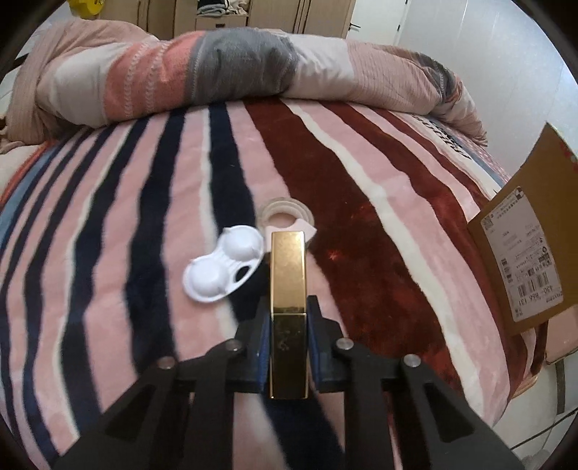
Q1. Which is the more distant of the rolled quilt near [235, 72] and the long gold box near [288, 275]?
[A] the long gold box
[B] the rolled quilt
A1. [B] the rolled quilt

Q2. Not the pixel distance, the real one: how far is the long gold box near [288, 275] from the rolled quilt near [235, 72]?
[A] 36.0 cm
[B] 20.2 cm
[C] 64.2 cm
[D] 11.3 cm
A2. [A] 36.0 cm

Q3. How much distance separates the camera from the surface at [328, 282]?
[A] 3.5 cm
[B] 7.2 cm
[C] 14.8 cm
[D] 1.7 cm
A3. [C] 14.8 cm

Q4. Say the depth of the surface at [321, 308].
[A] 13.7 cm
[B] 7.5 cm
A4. [A] 13.7 cm

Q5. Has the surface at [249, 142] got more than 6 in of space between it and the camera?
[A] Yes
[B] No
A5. [A] Yes

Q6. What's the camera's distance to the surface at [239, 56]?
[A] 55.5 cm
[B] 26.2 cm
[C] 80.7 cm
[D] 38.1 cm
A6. [B] 26.2 cm

